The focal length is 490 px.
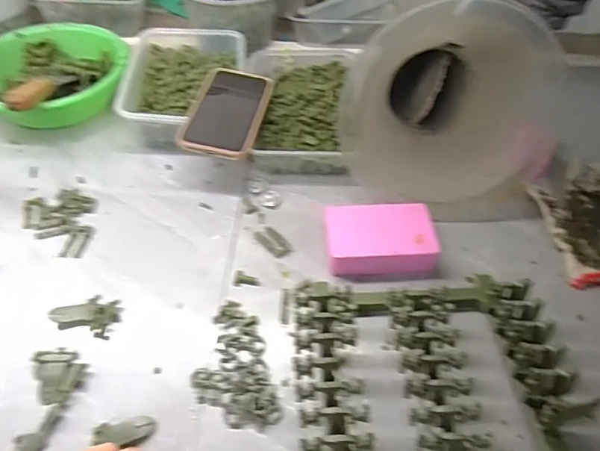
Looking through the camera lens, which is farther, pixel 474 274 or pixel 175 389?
pixel 474 274

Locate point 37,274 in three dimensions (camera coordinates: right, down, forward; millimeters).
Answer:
(-264, 49, 489)

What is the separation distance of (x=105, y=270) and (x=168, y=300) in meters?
0.079

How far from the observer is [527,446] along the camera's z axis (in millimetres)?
384

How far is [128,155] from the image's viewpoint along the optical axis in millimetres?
615

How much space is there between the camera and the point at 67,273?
49.2cm

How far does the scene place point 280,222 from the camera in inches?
21.37

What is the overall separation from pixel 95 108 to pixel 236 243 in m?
0.276

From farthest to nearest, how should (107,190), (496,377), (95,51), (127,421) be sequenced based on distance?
(95,51) → (107,190) → (496,377) → (127,421)

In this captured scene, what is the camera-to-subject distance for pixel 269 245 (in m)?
0.518

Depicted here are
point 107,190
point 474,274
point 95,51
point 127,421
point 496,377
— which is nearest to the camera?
point 127,421

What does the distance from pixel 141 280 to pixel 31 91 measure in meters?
0.269

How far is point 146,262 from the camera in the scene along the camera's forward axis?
0.503 m

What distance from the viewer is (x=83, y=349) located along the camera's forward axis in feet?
1.439

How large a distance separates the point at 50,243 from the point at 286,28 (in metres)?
0.493

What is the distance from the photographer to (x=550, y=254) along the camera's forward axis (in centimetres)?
51.4

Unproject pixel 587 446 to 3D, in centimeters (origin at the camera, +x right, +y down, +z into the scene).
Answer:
(23.0, 17.6, 38.9)

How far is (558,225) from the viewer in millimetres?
535

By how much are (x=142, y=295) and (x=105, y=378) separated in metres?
0.087

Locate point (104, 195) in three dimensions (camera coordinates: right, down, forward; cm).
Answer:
(-22.6, -3.5, 56.4)

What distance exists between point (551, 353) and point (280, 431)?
0.736 feet

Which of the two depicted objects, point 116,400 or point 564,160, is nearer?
point 116,400
